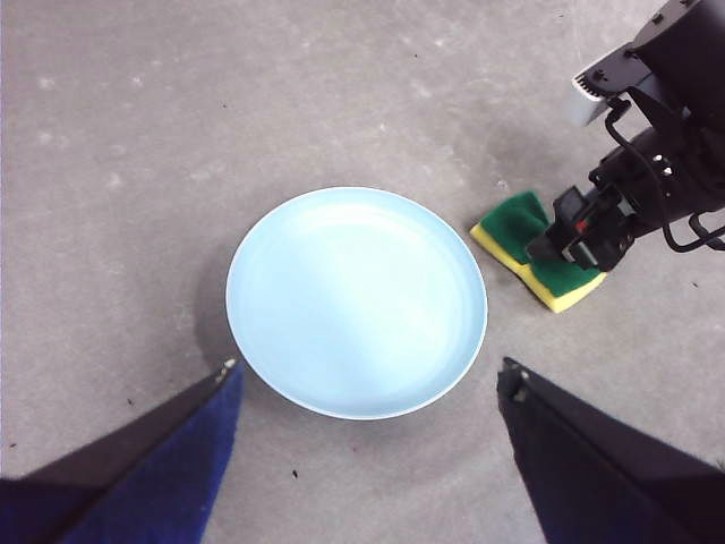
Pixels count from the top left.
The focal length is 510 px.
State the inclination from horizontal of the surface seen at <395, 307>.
1°.
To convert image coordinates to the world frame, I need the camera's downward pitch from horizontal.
58°.
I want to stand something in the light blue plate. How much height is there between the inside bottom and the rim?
1.8 centimeters.
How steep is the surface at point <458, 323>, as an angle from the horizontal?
21°.
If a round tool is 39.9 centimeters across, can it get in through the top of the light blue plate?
No.
